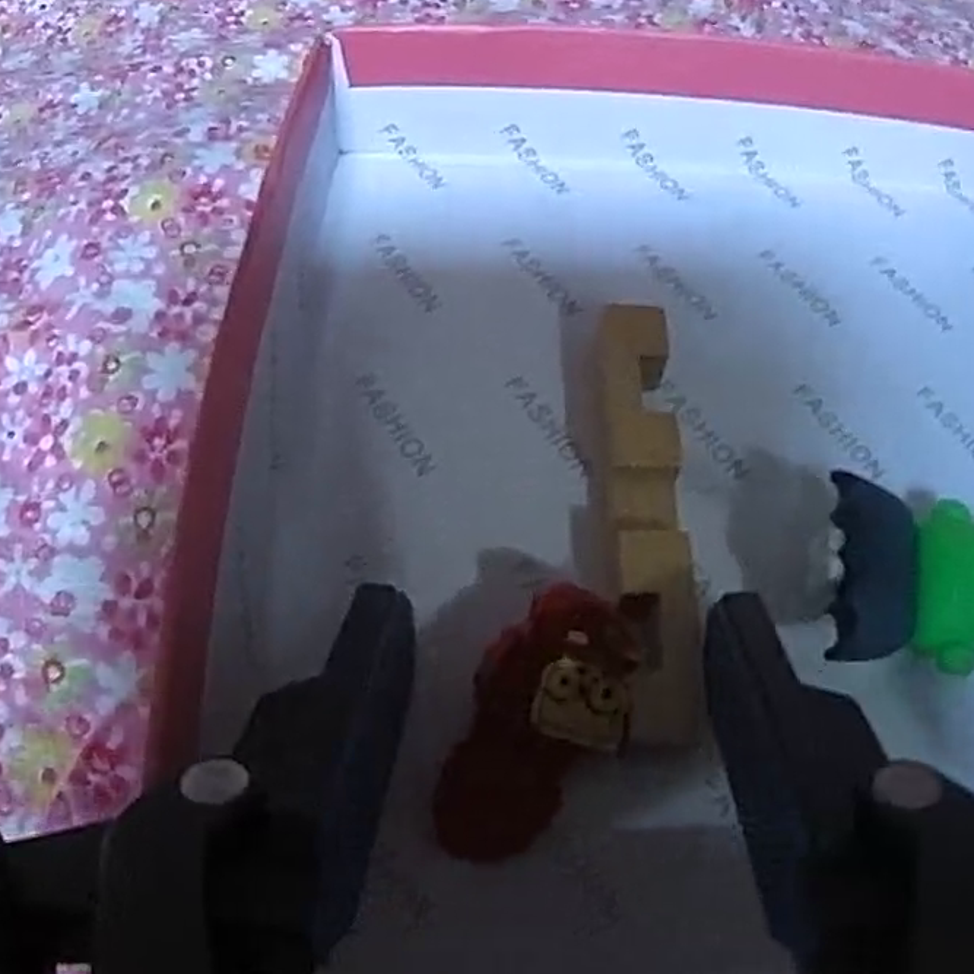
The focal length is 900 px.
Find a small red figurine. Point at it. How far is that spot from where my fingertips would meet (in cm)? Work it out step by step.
Where the fingertips would meet: pixel (549, 618), depth: about 13.1 cm
Small red figurine: pixel (552, 679), depth: about 11.5 cm
Ahead = object depth - fingertip depth = 11.5 - 13.1 = -1.6 cm
Right of the fingertips: about 0.0 cm
Down from the fingertips: about 0.4 cm
Distance = sqrt(ahead^2 + right^2 + down^2) = sqrt((-1.6)^2 + 0.0^2 + 0.4^2) = 1.6 cm
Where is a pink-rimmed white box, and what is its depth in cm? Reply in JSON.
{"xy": [925, 278], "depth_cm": 18.6}
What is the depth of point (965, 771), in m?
0.12
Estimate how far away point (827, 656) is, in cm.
12.2
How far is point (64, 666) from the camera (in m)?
0.12
